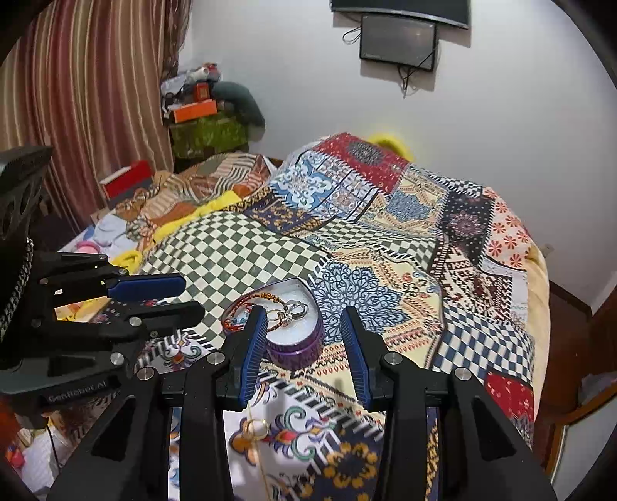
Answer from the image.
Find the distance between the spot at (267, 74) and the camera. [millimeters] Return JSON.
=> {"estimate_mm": 1259}
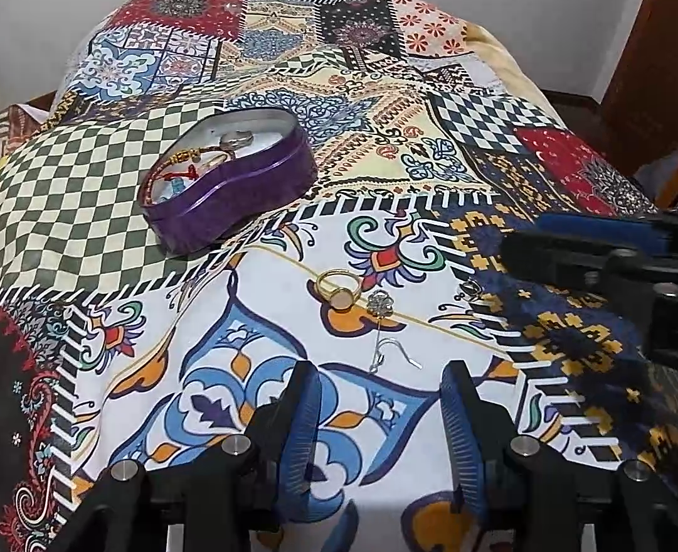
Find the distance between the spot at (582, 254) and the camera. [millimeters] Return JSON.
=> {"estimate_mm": 104}
